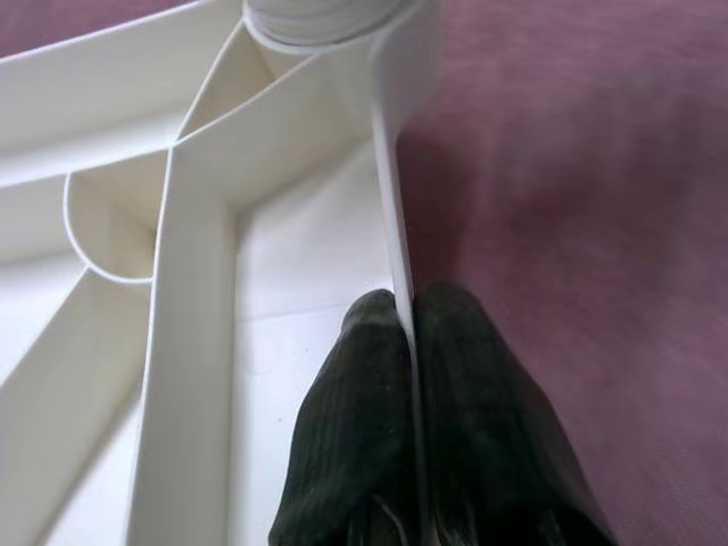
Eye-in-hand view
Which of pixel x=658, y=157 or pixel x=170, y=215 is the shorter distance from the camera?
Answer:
pixel x=170, y=215
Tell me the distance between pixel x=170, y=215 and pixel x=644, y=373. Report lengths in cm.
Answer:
approx. 15.4 centimeters
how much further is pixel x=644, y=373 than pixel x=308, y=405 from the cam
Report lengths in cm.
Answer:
approx. 7.7 centimeters
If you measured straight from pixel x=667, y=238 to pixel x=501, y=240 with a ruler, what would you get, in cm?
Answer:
approx. 5.4 centimeters
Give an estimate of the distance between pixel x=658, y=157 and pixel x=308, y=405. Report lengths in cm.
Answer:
approx. 16.7 centimeters
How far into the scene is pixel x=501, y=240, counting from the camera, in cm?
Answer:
approx. 17.1 centimeters
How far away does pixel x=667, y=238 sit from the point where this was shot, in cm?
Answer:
approx. 15.6 centimeters
